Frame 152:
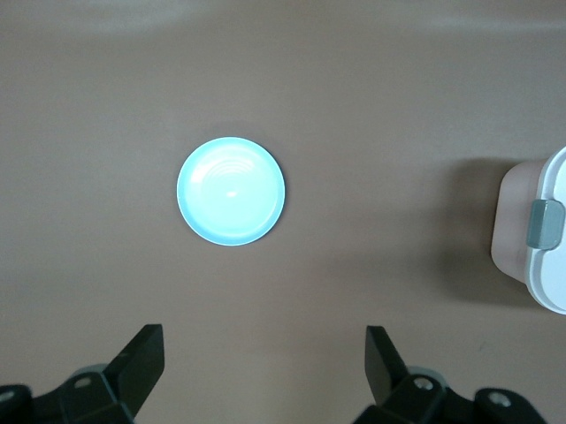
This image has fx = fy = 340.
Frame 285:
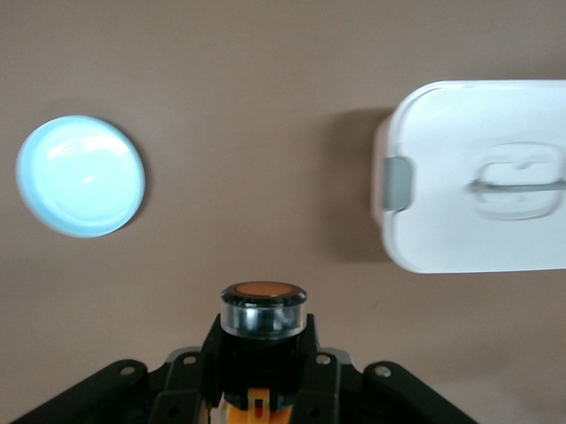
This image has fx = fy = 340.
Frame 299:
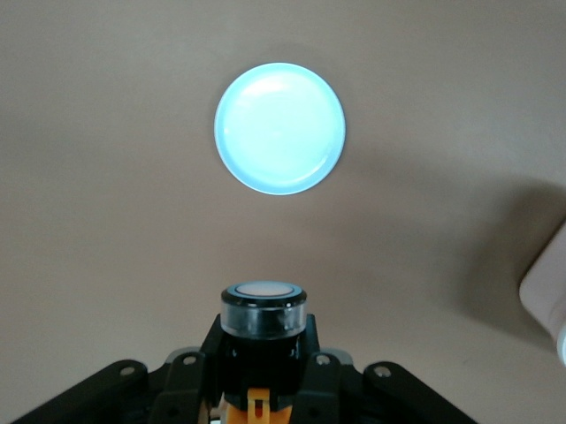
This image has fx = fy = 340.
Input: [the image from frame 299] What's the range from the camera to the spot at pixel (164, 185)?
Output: 0.543m
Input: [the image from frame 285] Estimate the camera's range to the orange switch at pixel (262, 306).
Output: 0.127m
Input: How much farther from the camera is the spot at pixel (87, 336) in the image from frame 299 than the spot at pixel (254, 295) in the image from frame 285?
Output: 0.501m
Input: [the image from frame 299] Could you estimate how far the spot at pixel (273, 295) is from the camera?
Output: 0.137m
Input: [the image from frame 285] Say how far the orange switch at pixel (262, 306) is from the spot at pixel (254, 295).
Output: 0.010m
